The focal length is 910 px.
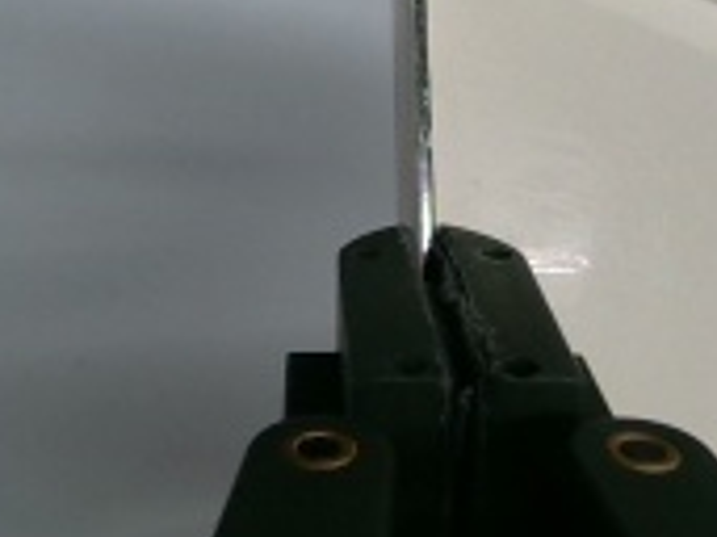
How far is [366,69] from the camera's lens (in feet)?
1.049

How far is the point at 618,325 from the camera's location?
0.149m

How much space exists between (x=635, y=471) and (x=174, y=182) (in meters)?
0.208

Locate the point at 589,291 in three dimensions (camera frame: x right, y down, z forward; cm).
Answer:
(3.7, 0.4, 14.9)

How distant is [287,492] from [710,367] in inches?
4.33

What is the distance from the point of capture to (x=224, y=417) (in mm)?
237

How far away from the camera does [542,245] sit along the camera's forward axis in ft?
0.483

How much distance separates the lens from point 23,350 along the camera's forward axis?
218mm

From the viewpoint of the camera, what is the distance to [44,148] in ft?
0.799

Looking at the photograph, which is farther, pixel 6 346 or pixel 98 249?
pixel 98 249

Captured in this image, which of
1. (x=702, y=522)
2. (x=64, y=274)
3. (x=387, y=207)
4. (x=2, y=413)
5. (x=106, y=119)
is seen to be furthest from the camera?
(x=387, y=207)

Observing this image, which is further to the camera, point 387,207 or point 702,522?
point 387,207

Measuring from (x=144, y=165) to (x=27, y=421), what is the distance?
81 millimetres

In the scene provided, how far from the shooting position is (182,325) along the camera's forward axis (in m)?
0.242

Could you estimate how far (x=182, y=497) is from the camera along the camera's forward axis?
222mm

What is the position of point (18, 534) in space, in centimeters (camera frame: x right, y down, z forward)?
(-7.5, 5.9, 20.0)

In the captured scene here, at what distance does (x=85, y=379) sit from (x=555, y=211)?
12.7cm

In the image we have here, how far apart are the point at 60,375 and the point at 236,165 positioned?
0.085 m

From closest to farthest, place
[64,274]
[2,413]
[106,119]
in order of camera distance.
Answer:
[2,413], [64,274], [106,119]

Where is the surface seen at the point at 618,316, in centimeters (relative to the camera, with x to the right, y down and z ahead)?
(4.2, 0.8, 15.0)

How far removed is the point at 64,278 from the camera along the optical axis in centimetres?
23.1

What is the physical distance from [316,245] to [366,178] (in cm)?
3.5

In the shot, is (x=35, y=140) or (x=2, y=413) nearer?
(x=2, y=413)
